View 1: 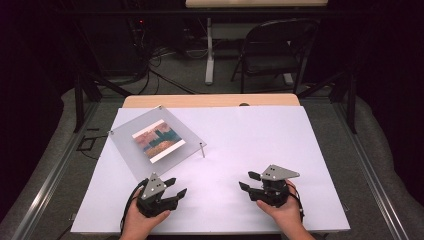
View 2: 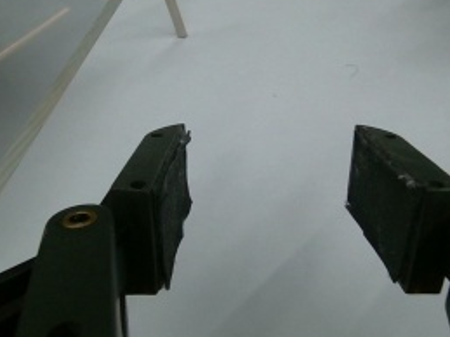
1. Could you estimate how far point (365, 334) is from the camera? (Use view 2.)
0.13 metres
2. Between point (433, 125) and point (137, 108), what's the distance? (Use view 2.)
0.15 metres
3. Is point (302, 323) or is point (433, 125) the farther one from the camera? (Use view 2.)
Point (433, 125)
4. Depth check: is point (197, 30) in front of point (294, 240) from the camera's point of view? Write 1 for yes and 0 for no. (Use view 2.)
0
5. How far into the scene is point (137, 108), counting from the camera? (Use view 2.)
0.20 metres
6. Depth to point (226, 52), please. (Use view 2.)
0.23 metres
